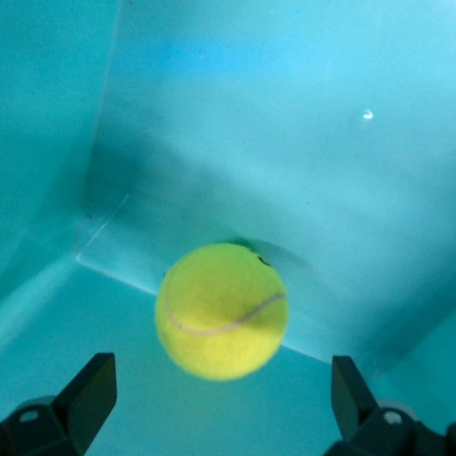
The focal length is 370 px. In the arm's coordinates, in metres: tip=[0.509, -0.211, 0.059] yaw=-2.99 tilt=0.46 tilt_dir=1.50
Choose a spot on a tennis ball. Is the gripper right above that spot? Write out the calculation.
Tennis ball: at (221, 310)
Going straight down, the gripper lands at: (229, 348)
Offset right in the image ≈ -0.004 m
Offset up in the image ≈ 0.016 m
Image right, in the arm's axes = (cos(yaw), sin(yaw)) = (cos(-2.99), sin(-2.99)) = (-0.989, -0.151)
Image up, in the arm's axes = (-sin(yaw), cos(yaw)) = (0.151, -0.989)
Move = offset right · image right + offset up · image up = -0.004 · (-0.989, -0.151) + 0.016 · (0.151, -0.989) = (0.006, -0.015) m
Goal = tip + move = (0.509, -0.211) + (0.006, -0.015) = (0.515, -0.226) m
Distance to move = √(0.006² + (-0.015)²) = 0.016 m
Lined up (within 0.02 m)? 0.016 < 0.02, so yes
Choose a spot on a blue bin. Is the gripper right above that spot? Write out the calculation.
Blue bin: at (39, 143)
Going straight down, the gripper lands at: (229, 348)
Offset right in the image ≈ -0.073 m
Offset up in the image ≈ 0.090 m
Image right, in the arm's axes = (cos(yaw), sin(yaw)) = (cos(-2.99), sin(-2.99)) = (-0.989, -0.151)
Image up, in the arm's axes = (-sin(yaw), cos(yaw)) = (0.151, -0.989)
Move = offset right · image right + offset up · image up = -0.073 · (-0.989, -0.151) + 0.090 · (0.151, -0.989) = (0.086, -0.078) m
Goal = tip + move = (0.509, -0.211) + (0.086, -0.078) = (0.595, -0.289) m
Distance to move = √(0.086² + (-0.078)²) = 0.116 m
Lined up (within 0.02 m)? 0.116 ≥ 0.02, so no
